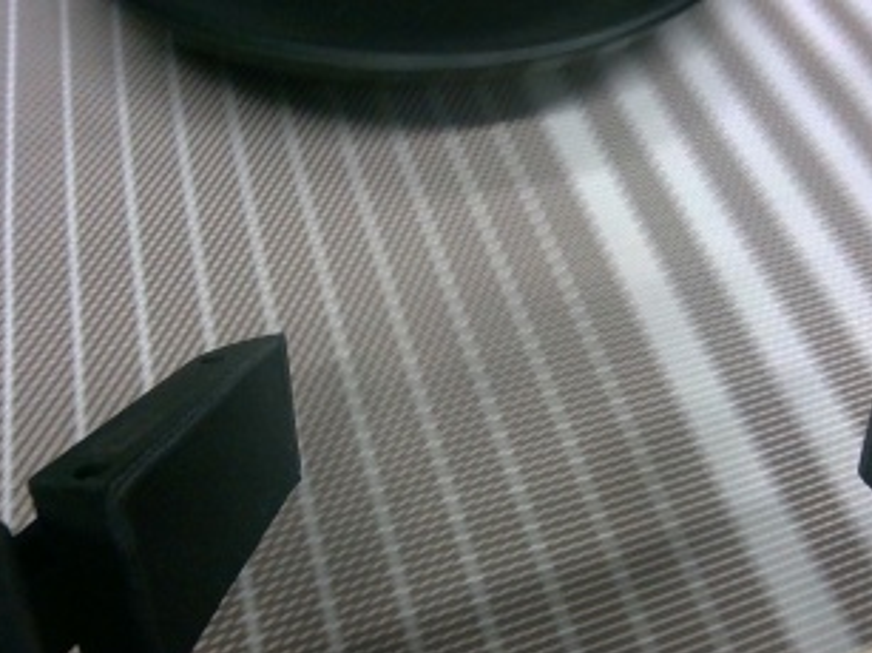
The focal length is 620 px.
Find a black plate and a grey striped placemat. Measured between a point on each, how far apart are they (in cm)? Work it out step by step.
Black plate: pixel (364, 35), depth ~ 14.3 cm
Grey striped placemat: pixel (592, 262), depth ~ 14.3 cm
Gap in the image plane ~ 7.5 cm
Depth gap = 14.3 - 14.3 = 0.0 cm
Total distance = sqrt(gap in the image plane**2 + depth gap**2) = sqrt(7.5**2 + 0.0**2) = 7.5 cm
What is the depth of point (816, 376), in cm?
13.4
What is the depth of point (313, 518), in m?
0.114
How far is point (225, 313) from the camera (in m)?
0.131
